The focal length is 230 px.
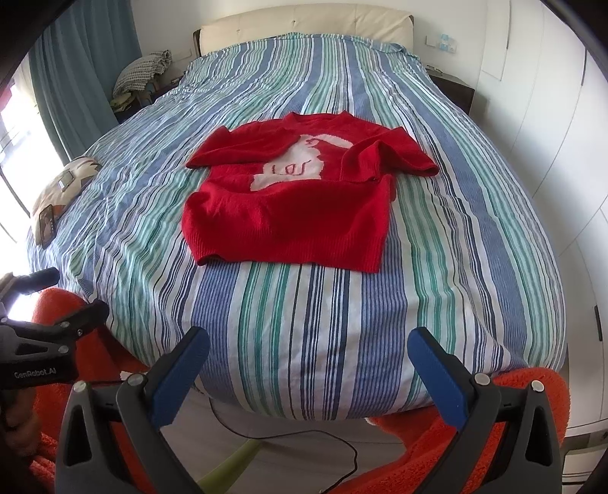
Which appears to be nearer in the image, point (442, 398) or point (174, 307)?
point (442, 398)

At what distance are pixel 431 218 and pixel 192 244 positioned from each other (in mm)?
357

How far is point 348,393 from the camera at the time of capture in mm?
250

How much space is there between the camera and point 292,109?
56.4 cm

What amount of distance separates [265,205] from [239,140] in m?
0.249

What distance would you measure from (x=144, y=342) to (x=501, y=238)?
23.23 inches

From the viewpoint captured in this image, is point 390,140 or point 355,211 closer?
point 355,211

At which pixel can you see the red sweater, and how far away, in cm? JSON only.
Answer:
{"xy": [288, 197], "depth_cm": 32.1}

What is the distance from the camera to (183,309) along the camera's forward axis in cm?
27.8

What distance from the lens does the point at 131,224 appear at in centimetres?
36.3

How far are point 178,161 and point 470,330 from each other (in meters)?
0.650

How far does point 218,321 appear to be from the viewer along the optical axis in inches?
10.67

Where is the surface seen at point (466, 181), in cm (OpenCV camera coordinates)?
(30.4, -15.3, 35.7)

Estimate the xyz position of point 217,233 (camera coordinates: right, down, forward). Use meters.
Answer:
(-0.127, -0.039, 0.315)

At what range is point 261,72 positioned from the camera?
980 mm

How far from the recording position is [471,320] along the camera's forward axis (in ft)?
0.743

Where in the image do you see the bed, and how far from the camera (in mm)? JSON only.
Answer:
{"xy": [304, 342], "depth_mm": 259}

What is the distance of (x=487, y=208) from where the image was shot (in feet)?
1.049

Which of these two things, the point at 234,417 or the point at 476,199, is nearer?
the point at 476,199
